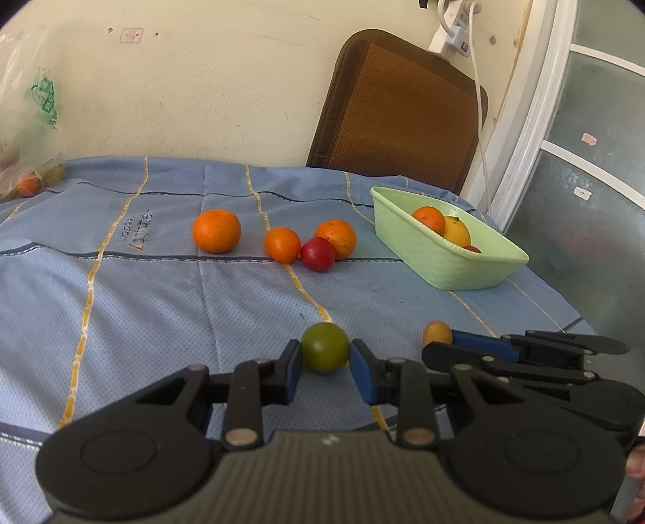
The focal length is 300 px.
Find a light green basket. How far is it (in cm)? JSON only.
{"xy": [444, 264], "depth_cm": 26.5}
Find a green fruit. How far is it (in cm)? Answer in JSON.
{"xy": [325, 342], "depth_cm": 14.7}
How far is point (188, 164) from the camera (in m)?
0.372
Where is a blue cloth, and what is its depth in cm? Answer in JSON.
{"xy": [171, 304], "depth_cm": 16.9}
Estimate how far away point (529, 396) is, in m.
0.070
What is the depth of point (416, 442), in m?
0.057
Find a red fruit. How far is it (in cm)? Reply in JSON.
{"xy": [317, 253], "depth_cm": 24.1}
